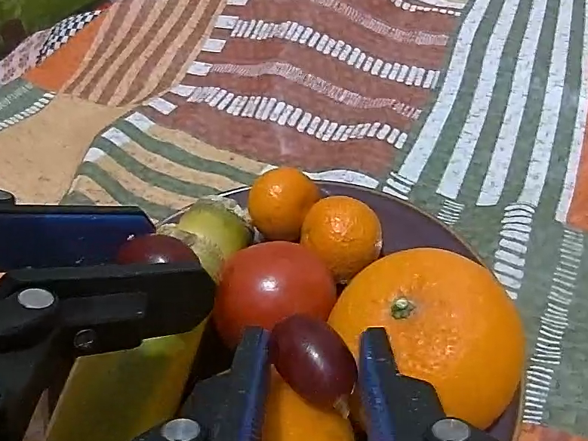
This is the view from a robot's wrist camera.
What's the depth of the striped patchwork cloth located at <547, 89> in this frame?
279 millimeters
What's the depth of the small dark red fruit located at <308, 351> in this frame?
116 millimeters
What's the depth of the red tomato located at <275, 279> in this frame?
163 millimeters
The small dark red fruit located at <308, 351> length?
27 millimeters
How broad is the small dark red fruit located at <308, 351>?
18 millimeters
